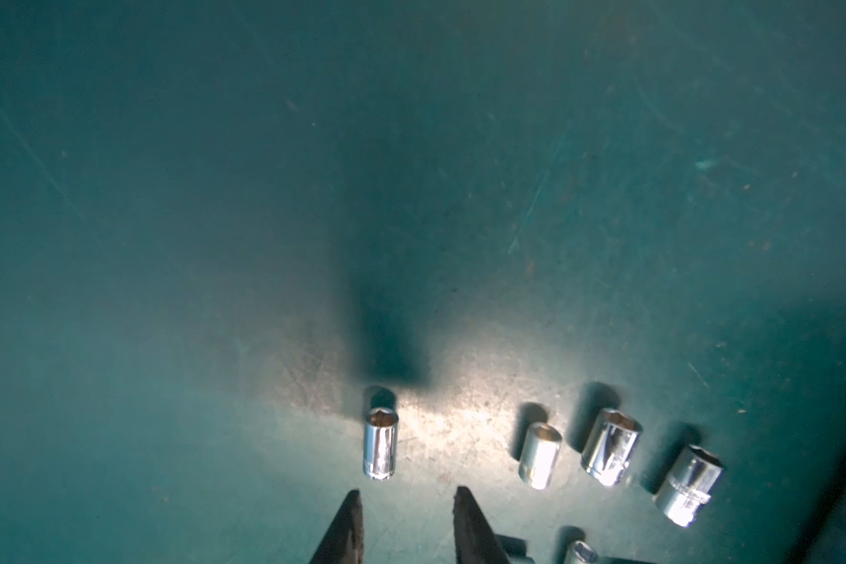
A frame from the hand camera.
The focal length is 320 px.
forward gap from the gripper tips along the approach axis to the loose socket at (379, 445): 0.01 m
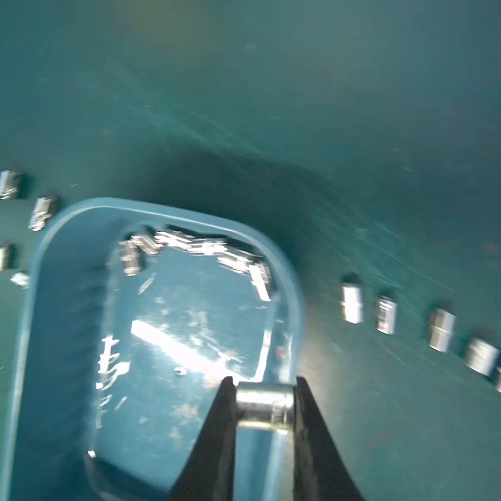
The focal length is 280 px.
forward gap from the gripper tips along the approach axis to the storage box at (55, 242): 0.09 m
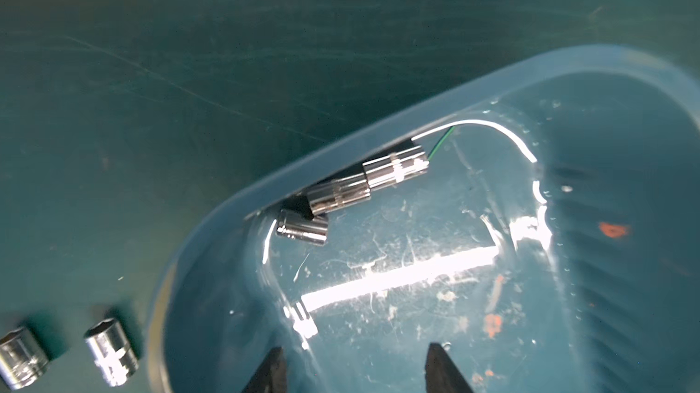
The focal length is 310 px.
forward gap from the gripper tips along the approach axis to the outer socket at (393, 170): 0.05 m
